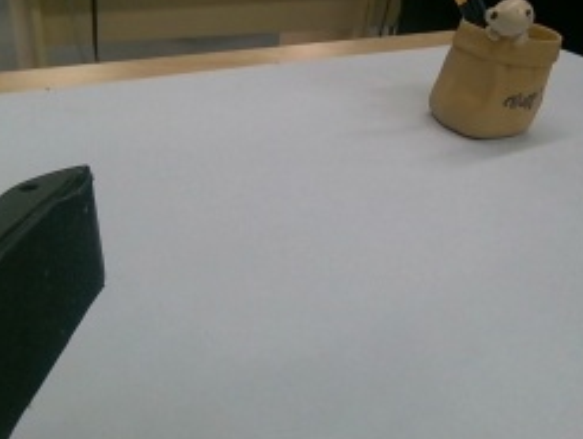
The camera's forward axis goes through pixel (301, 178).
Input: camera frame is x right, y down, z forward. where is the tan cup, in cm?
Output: 13.4, -6.2, 37.0
